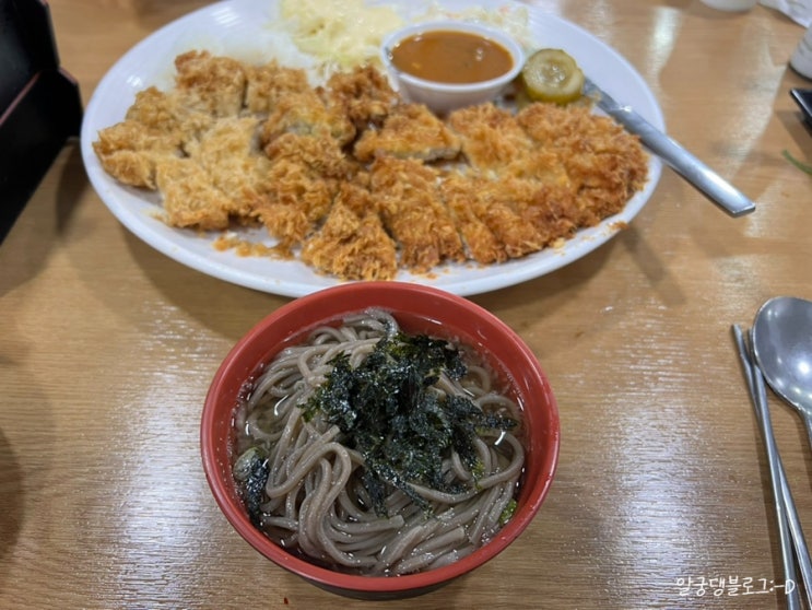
Q1. What does the soba noodle at (334, 469) measure across?
A: 0.092 m
B: 0.013 m
C: 0.049 m
D: 0.026 m
A1. A

Q2. Before I do anything, I need to know how wide the pickle slice at (552, 77) is.
A: 0.019 m
B: 0.005 m
C: 0.010 m
D: 0.035 m
A2. D

Q3. Estimate the real-world distance between the shredded seaweed at (403, 415) and the stainless utensil at (673, 153).
A: 0.407 m
B: 0.209 m
A3. B

Q4. Width of the shredded seaweed at (403, 415) please.
A: 0.060 m
B: 0.031 m
A4. A

